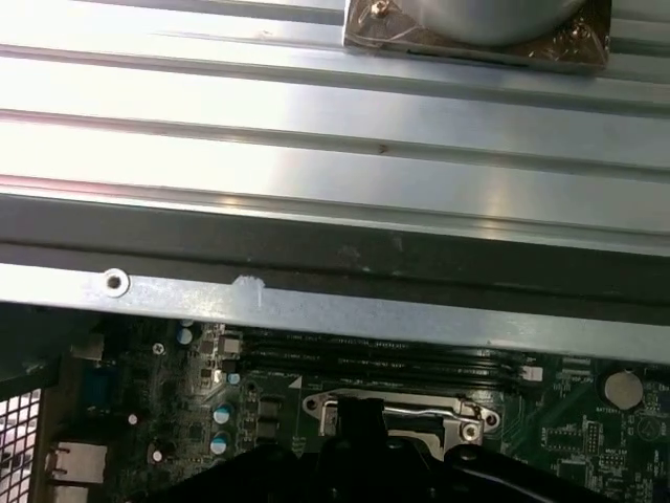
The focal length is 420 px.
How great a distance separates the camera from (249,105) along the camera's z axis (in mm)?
250

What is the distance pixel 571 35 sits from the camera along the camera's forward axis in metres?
0.245

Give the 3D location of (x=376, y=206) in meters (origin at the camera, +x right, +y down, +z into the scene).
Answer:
(0.026, -0.029, 0.247)

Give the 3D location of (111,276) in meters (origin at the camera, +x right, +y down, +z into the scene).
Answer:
(-0.038, 0.003, 0.071)

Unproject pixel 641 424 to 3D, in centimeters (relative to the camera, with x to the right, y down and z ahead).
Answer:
(16.3, 8.9, 21.7)

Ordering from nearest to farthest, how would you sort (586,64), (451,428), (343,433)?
(343,433), (451,428), (586,64)

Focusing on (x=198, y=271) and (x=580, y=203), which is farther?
(x=580, y=203)

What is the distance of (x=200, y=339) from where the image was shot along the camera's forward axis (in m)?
0.217

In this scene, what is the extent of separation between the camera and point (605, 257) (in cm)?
7.1

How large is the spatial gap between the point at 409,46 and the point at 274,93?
0.085 metres

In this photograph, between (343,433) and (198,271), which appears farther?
(343,433)

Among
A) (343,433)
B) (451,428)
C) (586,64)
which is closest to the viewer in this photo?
(343,433)

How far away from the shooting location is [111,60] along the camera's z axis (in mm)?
252

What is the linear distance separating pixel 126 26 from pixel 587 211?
0.302 meters

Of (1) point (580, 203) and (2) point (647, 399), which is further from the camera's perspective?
(1) point (580, 203)

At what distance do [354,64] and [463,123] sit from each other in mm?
75

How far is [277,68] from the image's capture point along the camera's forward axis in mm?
253

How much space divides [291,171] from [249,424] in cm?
14.3

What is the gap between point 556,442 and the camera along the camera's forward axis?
216 millimetres

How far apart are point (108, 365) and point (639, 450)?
28.1 cm

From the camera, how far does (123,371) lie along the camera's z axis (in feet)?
0.706

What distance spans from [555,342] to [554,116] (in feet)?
0.748

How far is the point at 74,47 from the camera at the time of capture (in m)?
0.251
